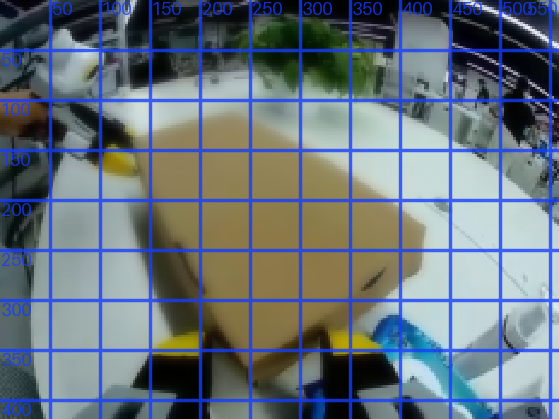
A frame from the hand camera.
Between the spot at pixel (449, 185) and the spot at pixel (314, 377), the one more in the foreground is the spot at pixel (314, 377).
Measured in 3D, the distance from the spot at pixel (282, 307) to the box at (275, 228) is 5.0 centimetres.
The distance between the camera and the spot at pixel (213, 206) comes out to 15.4 centimetres.
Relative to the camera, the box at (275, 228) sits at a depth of 13.9 centimetres.
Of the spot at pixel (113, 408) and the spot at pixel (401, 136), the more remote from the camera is the spot at pixel (401, 136).
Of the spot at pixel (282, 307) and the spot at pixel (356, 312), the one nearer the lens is the spot at pixel (282, 307).
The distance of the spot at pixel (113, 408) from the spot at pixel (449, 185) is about 56.1 centimetres.
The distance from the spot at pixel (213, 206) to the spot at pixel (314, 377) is 14.9 centimetres.
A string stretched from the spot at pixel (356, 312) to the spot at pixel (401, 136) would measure 63.0 centimetres.
